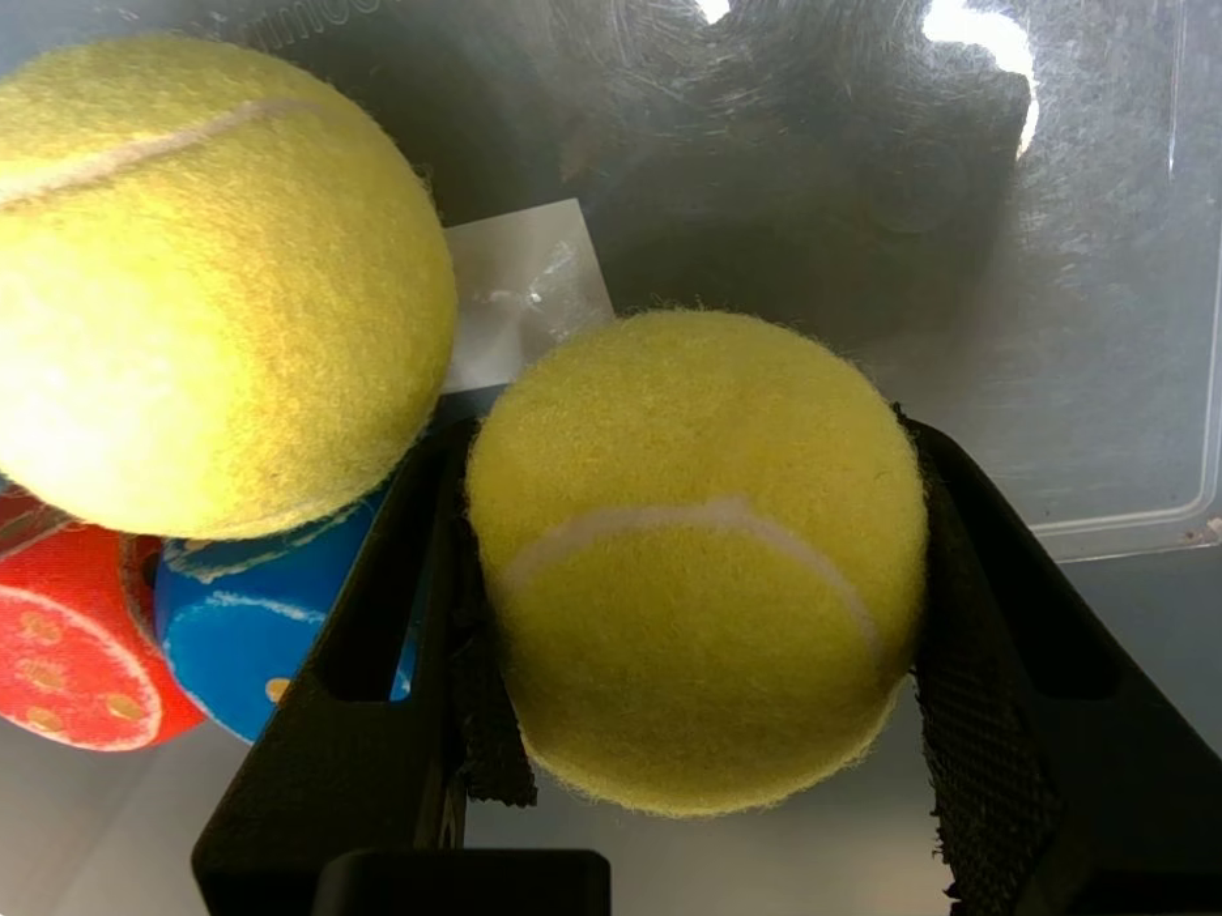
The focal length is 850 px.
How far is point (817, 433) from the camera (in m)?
0.099
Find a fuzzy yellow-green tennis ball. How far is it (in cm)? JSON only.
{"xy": [178, 276], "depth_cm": 8.9}
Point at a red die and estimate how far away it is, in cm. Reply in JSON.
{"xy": [33, 579], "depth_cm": 13.9}
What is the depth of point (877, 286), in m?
0.133
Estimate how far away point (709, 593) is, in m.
0.093
